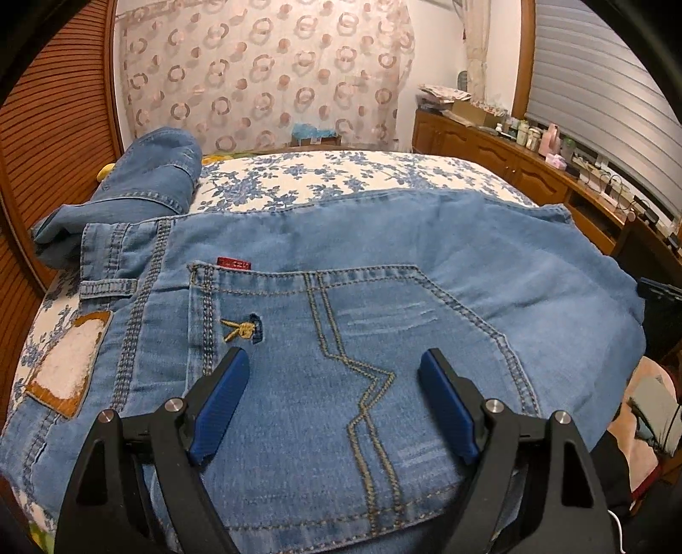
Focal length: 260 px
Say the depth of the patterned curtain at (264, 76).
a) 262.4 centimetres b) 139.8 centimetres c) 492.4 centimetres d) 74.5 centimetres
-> b
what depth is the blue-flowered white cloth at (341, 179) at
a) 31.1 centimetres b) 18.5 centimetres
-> a
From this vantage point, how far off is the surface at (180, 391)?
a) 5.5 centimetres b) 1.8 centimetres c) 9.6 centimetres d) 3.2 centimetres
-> c
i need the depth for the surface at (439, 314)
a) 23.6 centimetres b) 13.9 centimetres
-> b
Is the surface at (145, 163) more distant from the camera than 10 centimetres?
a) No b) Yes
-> b
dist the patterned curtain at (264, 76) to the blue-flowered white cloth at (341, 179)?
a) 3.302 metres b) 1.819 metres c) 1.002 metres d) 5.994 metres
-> b
